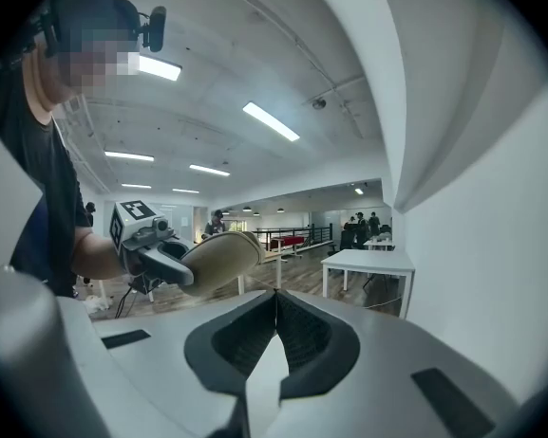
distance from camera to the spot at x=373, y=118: 2.14 m.
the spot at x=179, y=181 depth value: 5.40 m.
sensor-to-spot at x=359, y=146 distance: 2.94 m.
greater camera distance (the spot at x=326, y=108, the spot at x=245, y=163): The spot at x=245, y=163.
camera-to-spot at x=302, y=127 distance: 2.94 m.
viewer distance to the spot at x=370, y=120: 2.24 m.
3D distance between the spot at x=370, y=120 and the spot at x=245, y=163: 4.20 m.
